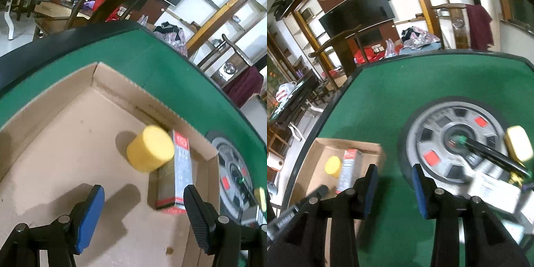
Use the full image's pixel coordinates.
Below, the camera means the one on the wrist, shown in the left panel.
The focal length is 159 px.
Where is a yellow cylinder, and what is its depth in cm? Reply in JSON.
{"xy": [150, 151], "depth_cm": 13.8}
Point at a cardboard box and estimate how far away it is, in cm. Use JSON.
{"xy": [38, 138], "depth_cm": 11.7}
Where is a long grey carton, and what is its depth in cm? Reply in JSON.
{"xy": [181, 172], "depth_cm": 15.2}
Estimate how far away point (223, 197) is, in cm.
22.8
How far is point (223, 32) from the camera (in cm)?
135.6
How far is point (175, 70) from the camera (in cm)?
37.2
